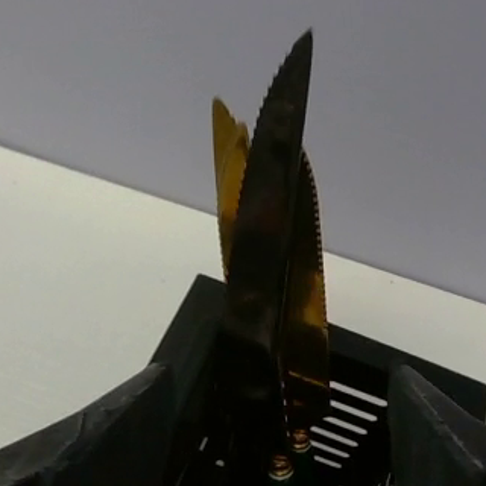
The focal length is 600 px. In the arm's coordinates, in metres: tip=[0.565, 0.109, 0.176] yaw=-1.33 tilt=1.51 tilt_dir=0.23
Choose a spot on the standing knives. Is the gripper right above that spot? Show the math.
Standing knives: at (275, 248)
Where the gripper would land: (247, 476)
Error right in the picture ≈ -0.003 m
Error up in the picture ≈ 0.038 m
Picture right, in the arm's axes = (cos(yaw), sin(yaw)) = (cos(-1.33), sin(-1.33)) = (0.238, -0.971)
Picture up, in the arm's axes = (-sin(yaw), cos(yaw)) = (0.971, 0.238)
Move = error right × picture right + error up × picture up = -0.003 × (0.238, -0.971) + 0.038 × (0.971, 0.238) = (0.036, 0.012) m
New position = tip + move = (0.565, 0.109) + (0.036, 0.012) = (0.601, 0.121) m
Length of the move = √(0.036² + 0.012²) = 0.038 m
Lined up (within 0.02 m)? 0.038 ≥ 0.02, so no
